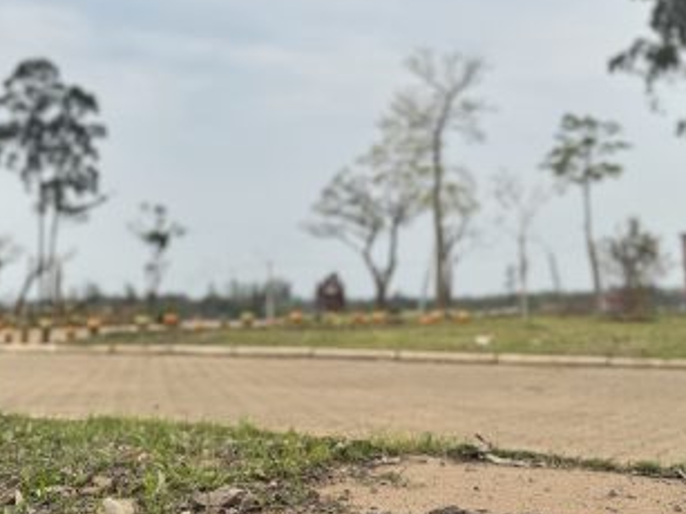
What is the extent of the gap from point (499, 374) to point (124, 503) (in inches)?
292

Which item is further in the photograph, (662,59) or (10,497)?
(662,59)

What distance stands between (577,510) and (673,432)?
2.55 m

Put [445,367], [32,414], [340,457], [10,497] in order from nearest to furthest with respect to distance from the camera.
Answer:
[10,497] → [340,457] → [32,414] → [445,367]

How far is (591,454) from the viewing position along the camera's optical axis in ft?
17.2

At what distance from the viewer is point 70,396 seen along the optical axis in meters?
8.87

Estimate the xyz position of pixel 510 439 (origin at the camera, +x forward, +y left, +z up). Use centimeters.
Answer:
(587, -85, -93)

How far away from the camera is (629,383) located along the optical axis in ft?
30.8

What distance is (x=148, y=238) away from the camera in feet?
105

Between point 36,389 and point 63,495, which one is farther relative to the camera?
point 36,389

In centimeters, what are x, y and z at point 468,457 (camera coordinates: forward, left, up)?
(497, -54, -87)

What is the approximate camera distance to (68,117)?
32.5 m

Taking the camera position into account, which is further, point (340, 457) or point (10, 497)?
point (340, 457)

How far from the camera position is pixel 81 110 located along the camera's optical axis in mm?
32596

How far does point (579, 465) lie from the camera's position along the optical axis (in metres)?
4.84

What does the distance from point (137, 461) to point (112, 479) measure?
35 centimetres

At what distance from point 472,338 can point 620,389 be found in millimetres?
8000

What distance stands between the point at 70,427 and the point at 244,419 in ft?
3.76

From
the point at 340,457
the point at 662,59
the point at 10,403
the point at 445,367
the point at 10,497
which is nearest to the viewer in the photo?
the point at 10,497

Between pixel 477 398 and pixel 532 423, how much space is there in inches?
62.8

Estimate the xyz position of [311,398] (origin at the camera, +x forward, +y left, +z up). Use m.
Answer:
(8.43, 0.25, -1.07)

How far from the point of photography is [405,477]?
4.43 metres

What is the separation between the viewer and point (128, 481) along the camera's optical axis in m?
3.91
